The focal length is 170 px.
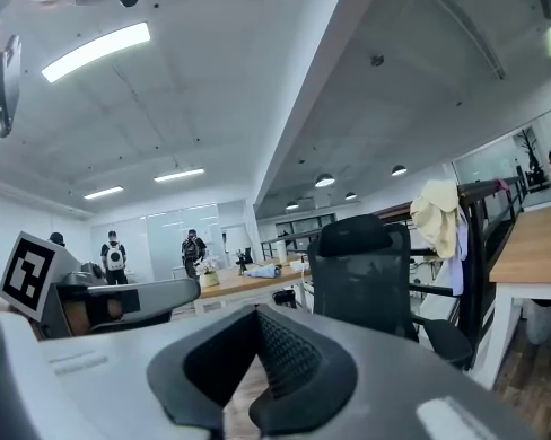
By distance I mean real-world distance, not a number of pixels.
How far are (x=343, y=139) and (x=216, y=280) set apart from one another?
15.790 feet

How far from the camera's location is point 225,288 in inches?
34.68

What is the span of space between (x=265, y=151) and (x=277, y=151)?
513mm

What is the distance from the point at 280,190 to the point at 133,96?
17.495 feet

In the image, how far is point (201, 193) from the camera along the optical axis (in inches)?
182.34

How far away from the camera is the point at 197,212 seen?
4.541 m

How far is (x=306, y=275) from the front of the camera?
96.4 centimetres

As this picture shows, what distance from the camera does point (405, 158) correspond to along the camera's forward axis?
5189 millimetres

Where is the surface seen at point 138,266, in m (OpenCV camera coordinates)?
(-3.854, 1.342, 3.842)

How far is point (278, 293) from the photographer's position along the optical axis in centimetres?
199.2

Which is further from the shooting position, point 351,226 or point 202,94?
point 202,94

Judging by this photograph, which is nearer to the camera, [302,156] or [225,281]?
[225,281]

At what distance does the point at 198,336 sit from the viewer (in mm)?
65

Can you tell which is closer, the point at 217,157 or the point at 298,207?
the point at 217,157

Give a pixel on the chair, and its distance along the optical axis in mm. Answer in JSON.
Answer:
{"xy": [365, 270], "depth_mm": 740}

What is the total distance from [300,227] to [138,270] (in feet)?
19.135

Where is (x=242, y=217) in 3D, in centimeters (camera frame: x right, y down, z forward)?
(-97.0, -8.3, 489.6)

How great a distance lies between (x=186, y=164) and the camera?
4.407 metres
